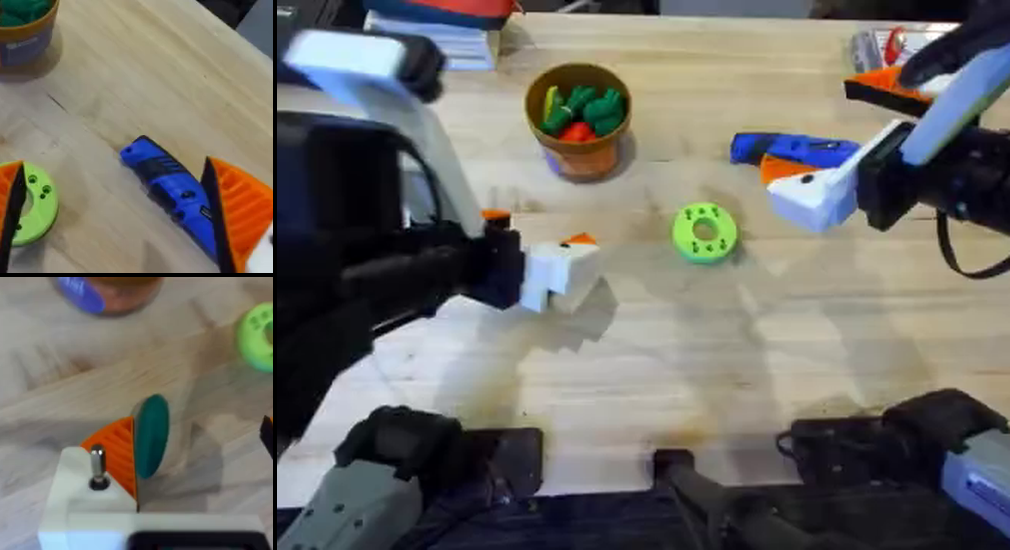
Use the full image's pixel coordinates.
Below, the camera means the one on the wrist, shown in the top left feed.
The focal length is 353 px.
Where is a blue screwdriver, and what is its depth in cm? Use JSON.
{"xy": [174, 185], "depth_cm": 39.7}
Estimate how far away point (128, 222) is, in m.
0.406
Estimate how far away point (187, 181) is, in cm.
40.2
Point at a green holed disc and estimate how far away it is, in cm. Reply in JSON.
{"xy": [33, 204], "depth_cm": 37.1}
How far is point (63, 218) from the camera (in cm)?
39.1
